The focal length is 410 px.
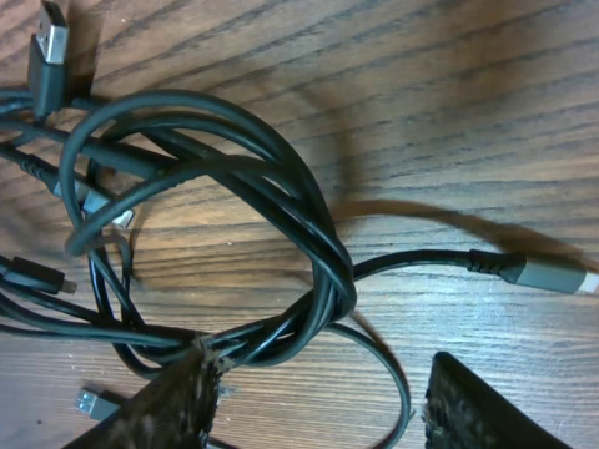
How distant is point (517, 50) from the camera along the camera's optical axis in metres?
0.099

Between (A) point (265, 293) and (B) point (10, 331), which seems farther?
(B) point (10, 331)

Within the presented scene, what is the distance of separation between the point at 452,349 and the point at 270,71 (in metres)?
0.124

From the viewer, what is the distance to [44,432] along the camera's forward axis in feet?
1.034

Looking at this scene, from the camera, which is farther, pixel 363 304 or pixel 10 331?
pixel 10 331

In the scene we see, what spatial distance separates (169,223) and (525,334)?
0.144m

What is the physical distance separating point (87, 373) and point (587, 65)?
282 millimetres

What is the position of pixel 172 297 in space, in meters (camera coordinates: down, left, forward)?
(0.033, 0.057, 0.189)

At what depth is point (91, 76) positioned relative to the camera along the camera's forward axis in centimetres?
14.1

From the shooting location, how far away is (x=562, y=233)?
0.120 metres

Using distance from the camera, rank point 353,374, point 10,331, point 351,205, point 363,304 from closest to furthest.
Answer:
point 351,205 → point 363,304 → point 353,374 → point 10,331

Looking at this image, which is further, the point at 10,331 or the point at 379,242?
the point at 10,331

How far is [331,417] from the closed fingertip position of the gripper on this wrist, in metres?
0.127

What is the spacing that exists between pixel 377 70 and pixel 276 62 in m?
0.030

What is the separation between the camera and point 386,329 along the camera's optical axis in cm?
16.3

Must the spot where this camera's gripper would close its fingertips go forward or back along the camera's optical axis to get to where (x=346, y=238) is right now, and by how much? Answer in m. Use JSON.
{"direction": "forward", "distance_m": 0.050}

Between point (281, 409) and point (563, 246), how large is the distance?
0.158 m

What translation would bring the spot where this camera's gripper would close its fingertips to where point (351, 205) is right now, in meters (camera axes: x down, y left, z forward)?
(-0.041, -0.011, 0.043)

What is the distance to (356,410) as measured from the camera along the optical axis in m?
0.196

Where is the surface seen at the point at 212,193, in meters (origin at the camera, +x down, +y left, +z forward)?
(-0.011, 0.032, 0.152)

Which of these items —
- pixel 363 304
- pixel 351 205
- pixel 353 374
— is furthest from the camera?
pixel 353 374

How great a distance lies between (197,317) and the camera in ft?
0.630

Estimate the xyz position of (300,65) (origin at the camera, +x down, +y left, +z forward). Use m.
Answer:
(-0.046, 0.000, 0.118)

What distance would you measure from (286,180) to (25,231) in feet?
0.488

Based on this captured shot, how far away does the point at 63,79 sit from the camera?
132mm

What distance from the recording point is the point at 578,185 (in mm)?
111

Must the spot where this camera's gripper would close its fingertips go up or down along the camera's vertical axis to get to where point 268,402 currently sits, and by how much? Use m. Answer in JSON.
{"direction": "down", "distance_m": 0.058}
